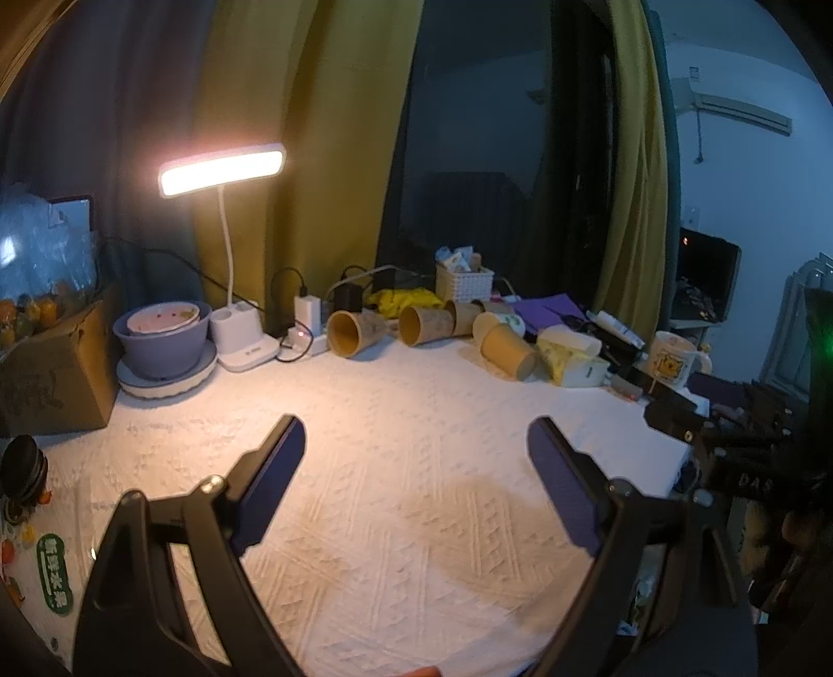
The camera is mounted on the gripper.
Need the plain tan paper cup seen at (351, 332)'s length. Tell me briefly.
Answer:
About 0.097 metres.
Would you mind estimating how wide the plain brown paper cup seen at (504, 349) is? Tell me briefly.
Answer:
Something like 0.059 metres.
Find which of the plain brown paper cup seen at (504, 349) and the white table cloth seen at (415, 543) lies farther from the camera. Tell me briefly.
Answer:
That's the plain brown paper cup.
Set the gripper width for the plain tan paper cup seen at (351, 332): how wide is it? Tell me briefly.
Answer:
About 0.066 metres, judging by the image.
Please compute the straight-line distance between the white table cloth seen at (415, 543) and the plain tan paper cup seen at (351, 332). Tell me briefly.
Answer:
About 0.365 metres apart.
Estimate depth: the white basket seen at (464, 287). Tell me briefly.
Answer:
The white basket seen at (464, 287) sits about 0.635 metres away.
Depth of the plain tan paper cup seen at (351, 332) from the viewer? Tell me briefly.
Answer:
About 0.521 metres from the camera.
